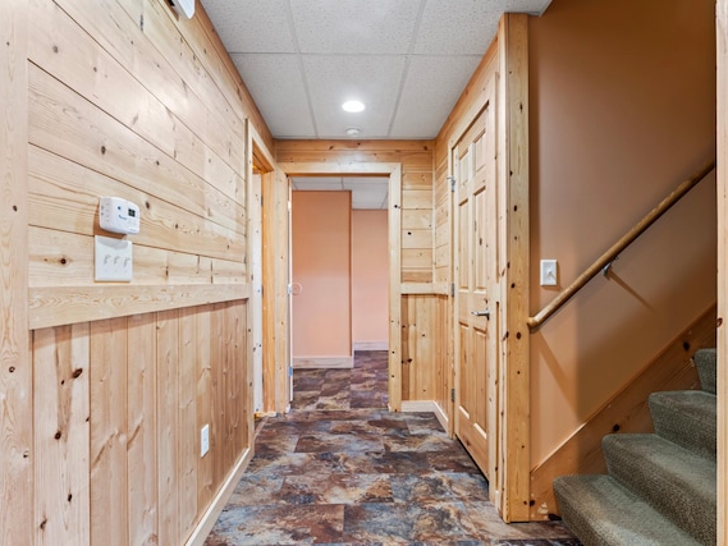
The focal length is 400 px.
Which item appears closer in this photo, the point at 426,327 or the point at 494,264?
the point at 494,264

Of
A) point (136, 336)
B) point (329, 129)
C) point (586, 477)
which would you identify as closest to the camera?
point (136, 336)

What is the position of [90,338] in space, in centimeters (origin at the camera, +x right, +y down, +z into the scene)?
(-66, 16, 96)

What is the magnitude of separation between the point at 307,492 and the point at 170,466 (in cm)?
89

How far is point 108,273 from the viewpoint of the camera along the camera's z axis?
101 cm

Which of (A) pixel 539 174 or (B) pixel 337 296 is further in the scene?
(B) pixel 337 296

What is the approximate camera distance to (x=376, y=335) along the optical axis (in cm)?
634

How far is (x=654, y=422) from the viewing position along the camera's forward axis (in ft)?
5.78

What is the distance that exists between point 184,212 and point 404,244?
209 centimetres

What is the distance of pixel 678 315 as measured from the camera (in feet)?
5.89

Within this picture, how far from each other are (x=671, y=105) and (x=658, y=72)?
0.16 metres

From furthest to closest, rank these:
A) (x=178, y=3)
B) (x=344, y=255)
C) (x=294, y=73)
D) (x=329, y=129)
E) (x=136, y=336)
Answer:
(x=344, y=255)
(x=329, y=129)
(x=294, y=73)
(x=178, y=3)
(x=136, y=336)

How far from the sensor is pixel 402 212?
3.32 metres

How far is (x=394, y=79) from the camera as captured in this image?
7.55 ft

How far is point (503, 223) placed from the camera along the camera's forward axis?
1.80 m

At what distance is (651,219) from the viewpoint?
68.7 inches

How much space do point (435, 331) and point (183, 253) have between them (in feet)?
7.60

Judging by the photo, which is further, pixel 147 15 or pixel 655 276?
pixel 655 276

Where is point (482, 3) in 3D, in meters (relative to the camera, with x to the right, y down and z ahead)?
(0.50, -1.14, 1.68)

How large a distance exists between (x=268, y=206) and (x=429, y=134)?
1.43 m

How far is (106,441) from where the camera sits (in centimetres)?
103

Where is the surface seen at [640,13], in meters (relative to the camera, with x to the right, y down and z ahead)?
(1.26, -1.18, 1.81)

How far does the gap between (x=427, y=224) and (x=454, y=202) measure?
1.80 feet
